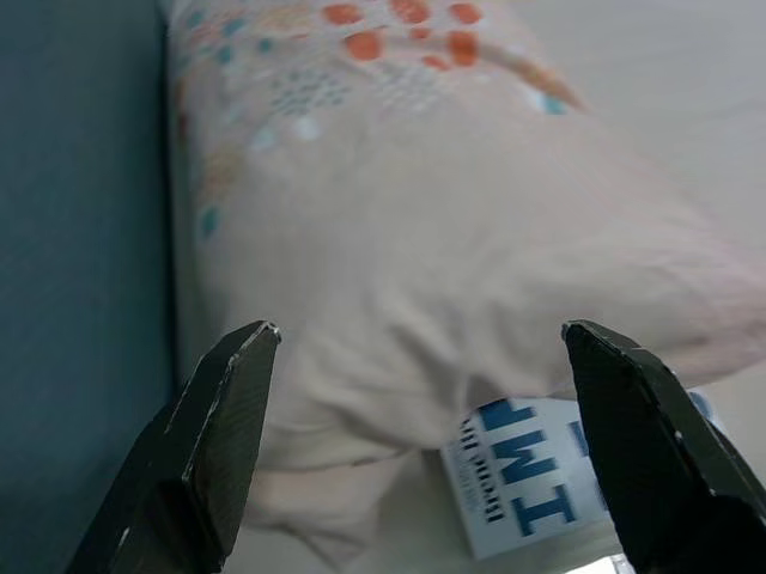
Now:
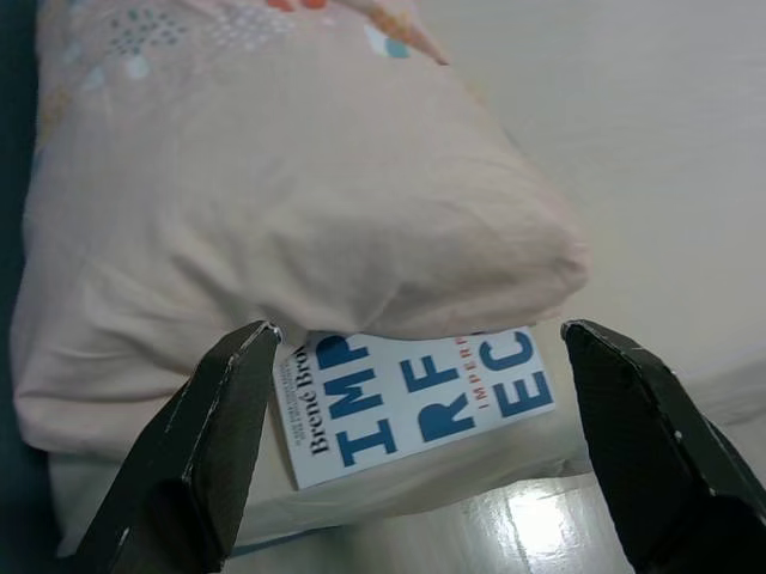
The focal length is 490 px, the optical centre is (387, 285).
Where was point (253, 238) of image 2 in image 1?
[466, 305]
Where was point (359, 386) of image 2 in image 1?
[530, 449]
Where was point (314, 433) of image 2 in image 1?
[487, 499]
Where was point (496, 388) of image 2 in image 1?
hidden
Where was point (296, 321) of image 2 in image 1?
[498, 388]
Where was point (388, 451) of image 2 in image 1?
[567, 519]
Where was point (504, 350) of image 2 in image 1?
hidden
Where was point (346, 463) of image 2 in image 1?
[524, 532]
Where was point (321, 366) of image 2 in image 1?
[487, 427]
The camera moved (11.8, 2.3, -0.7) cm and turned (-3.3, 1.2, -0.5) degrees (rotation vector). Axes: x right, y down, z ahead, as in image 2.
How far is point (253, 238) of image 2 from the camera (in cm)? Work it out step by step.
Same point in image 1: (466, 305)
Lens distortion: small
Corrected for the turn = (466, 305) rotated by (3.3, -1.2, 0.5) degrees = (455, 277)
Disparity in x = 455 − 253 = 202 px
Pixels from centre = 455 − 387 = 68 px
Depth = (focal length × move right − pixels from centre × move ahead) / disparity = (490 × 11.8 − 68 × (-0.7)) / 202 = (5782 − (-47.6)) / 202 = 5829.6 / 202 = 28.9 cm
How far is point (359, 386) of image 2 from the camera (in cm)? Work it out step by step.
Same point in image 1: (530, 449)
Lens distortion: small
Corrected for the turn = (530, 449) rotated by (3.3, -1.2, 0.5) degrees = (515, 418)
Disparity in x = 515 − 359 = 156 px
Pixels from centre = 515 − 387 = 128 px
Depth = (focal length × move right − pixels from centre × move ahead) / disparity = (490 × 11.8 − 128 × (-0.7)) / 156 = (5782 − (-89.6)) / 156 = 5871.6 / 156 = 37.6 cm
